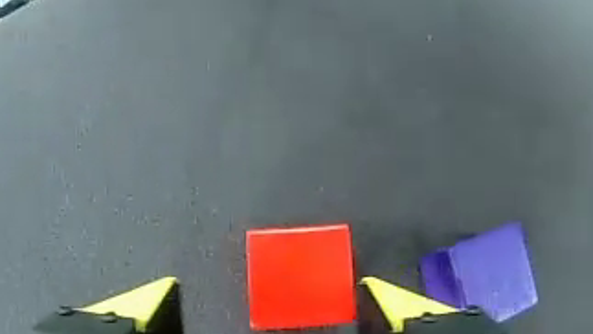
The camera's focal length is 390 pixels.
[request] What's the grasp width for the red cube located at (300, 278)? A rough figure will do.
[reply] Roughly 3 cm.
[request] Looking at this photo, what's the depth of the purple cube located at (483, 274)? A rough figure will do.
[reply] I'd say 11 cm.
